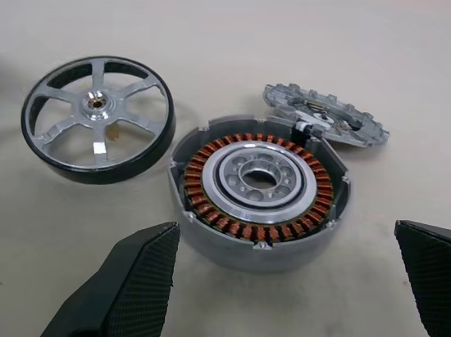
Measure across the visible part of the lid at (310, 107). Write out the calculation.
True size ≈ 7.8 cm
Opposite edges: (267, 86), (383, 143)
Size in pixels = √((383 − 267)² + (143 − 86)²) = 129 px
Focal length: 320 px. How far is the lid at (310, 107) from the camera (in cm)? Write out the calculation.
Depth = focal length × true size ÷ size in pixels = 320 × 7.8 ÷ 129 = 19.3 cm
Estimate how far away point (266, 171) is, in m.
0.170
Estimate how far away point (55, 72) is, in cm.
17.5
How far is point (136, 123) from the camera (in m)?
0.171
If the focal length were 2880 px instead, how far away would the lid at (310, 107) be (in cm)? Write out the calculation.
Depth = focal length × true size ÷ size in pixels = 2880 × 7.8 ÷ 129 = 174.1 cm
